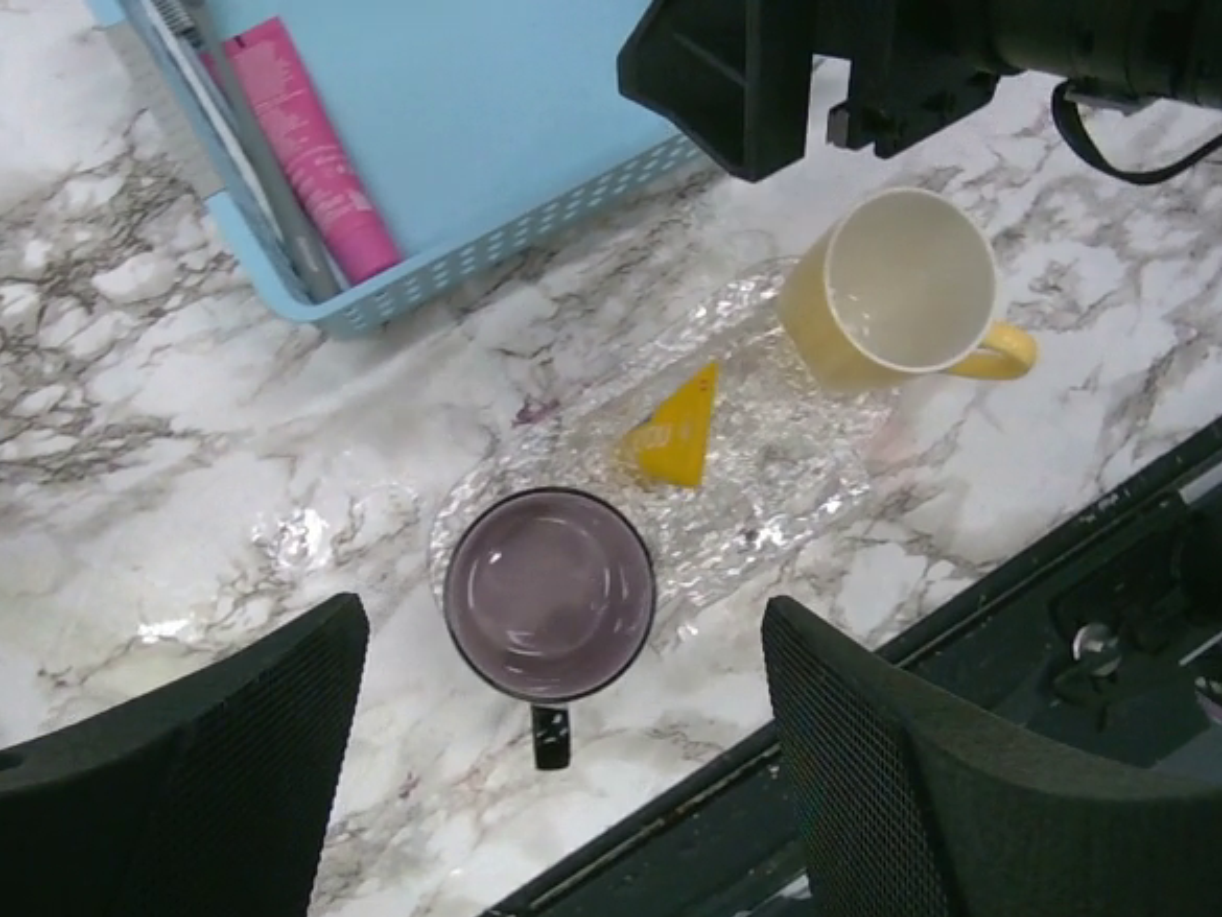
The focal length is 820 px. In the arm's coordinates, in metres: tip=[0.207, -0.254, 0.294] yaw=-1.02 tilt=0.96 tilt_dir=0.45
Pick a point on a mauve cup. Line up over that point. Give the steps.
Mauve cup: pixel (548, 579)
Spot straight below the gripper: (507, 588)
Offset right in the picture: about 0.021 m
Offset up in the picture: about 0.004 m
Picture right, in the arm's axes = (cos(yaw), sin(yaw)) = (cos(-1.02), sin(-1.02)) = (0.523, -0.852)
Picture up, in the arm's axes = (-sin(yaw), cos(yaw)) = (0.852, 0.523)
Move = offset right * picture right + offset up * picture up = 0.021 * (0.523, -0.852) + 0.004 * (0.852, 0.523) = (0.014, -0.016) m
Goal = tip + move = (0.207, -0.254) + (0.014, -0.016) = (0.221, -0.270) m
Distance to move = sqrt(0.014^2 + (-0.016)^2) = 0.021 m
Lined up before moving (within 0.02 m)? 0.021 >= 0.02, so no
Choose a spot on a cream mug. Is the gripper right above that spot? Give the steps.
Cream mug: pixel (888, 303)
Spot straight below the gripper: (507, 588)
Offset right in the picture: about 0.198 m
Offset up in the picture: about 0.151 m
Picture right, in the arm's axes = (cos(yaw), sin(yaw)) = (cos(-1.02), sin(-1.02)) = (0.523, -0.852)
Picture up, in the arm's axes = (-sin(yaw), cos(yaw)) = (0.852, 0.523)
Move = offset right * picture right + offset up * picture up = 0.198 * (0.523, -0.852) + 0.151 * (0.852, 0.523) = (0.232, -0.090) m
Goal = tip + move = (0.207, -0.254) + (0.232, -0.090) = (0.439, -0.344) m
Distance to move = sqrt(0.232^2 + (-0.090)^2) = 0.249 m
Lined up (within 0.02 m)? 0.249 >= 0.02, so no
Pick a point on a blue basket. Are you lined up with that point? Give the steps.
Blue basket: pixel (489, 130)
Spot straight below the gripper: (507, 588)
Offset right in the picture: about -0.012 m
Offset up in the picture: about 0.240 m
Picture right, in the arm's axes = (cos(yaw), sin(yaw)) = (cos(-1.02), sin(-1.02)) = (0.523, -0.852)
Picture up, in the arm's axes = (-sin(yaw), cos(yaw)) = (0.852, 0.523)
Move = offset right * picture right + offset up * picture up = -0.012 * (0.523, -0.852) + 0.240 * (0.852, 0.523) = (0.198, 0.136) m
Goal = tip + move = (0.207, -0.254) + (0.198, 0.136) = (0.405, -0.118) m
Distance to move = sqrt(0.198^2 + 0.136^2) = 0.240 m
Lined up (within 0.02 m)? 0.240 >= 0.02, so no
